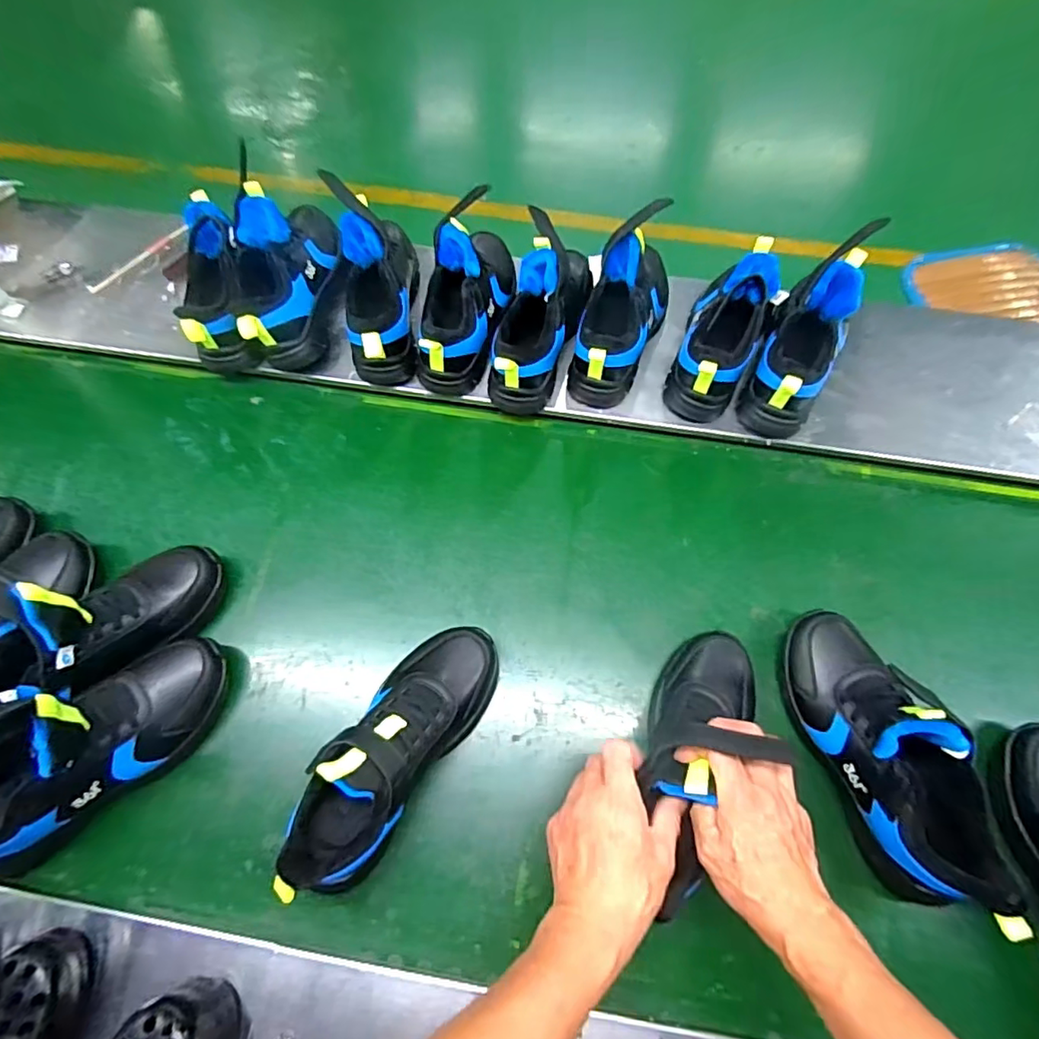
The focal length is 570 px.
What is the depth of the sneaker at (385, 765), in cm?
51.4
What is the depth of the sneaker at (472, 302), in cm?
67.3
